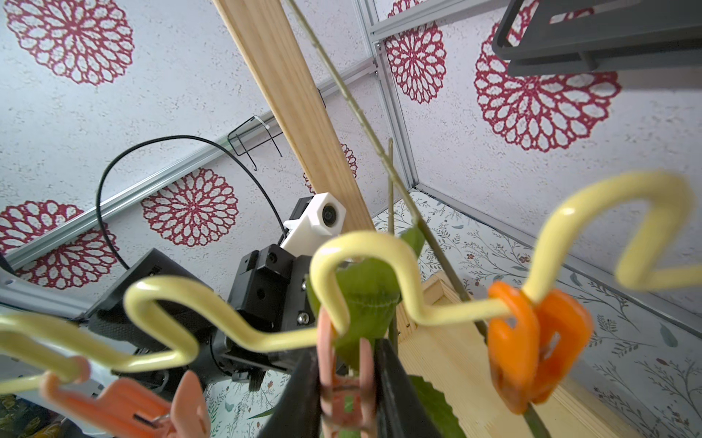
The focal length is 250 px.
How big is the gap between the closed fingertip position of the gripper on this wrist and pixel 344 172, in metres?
0.206

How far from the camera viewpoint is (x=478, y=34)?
1.347ft

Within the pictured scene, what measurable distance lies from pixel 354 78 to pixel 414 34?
0.176 metres

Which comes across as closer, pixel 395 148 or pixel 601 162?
pixel 601 162

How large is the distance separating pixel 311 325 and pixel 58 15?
26.65 inches

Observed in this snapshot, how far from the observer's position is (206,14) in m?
0.501

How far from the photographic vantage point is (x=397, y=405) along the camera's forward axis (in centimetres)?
6.3

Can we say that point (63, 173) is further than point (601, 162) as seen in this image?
Yes

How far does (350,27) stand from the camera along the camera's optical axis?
0.613m

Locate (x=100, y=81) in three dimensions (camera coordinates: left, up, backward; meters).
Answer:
(0.482, 0.242, -0.477)

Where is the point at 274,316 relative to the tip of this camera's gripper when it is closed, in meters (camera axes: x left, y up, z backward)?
(0.049, -0.012, -0.067)

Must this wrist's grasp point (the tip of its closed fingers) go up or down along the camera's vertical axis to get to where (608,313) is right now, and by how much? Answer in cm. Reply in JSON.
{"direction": "down", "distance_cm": 8.5}

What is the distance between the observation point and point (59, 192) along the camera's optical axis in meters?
0.514

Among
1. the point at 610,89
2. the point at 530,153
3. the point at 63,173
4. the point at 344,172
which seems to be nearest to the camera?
the point at 344,172

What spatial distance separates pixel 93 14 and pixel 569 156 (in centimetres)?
85.0

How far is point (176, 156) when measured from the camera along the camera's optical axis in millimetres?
572

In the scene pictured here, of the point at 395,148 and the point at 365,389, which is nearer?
the point at 365,389

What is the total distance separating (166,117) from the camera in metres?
0.538

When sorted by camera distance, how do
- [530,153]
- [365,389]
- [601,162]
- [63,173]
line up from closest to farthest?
[365,389] < [601,162] < [530,153] < [63,173]

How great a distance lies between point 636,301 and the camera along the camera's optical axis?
0.367 metres

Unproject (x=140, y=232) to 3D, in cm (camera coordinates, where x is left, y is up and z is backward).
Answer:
(51.0, -4.1, -60.2)

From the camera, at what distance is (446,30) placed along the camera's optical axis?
1.501 ft

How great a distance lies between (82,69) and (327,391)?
0.698m

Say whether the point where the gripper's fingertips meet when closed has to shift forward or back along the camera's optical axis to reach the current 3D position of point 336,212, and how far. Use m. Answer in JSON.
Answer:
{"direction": "forward", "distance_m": 0.144}

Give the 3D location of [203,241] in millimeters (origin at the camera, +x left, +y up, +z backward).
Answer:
(394, -68, -668)

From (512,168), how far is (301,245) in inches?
18.44

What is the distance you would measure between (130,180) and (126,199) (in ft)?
0.132
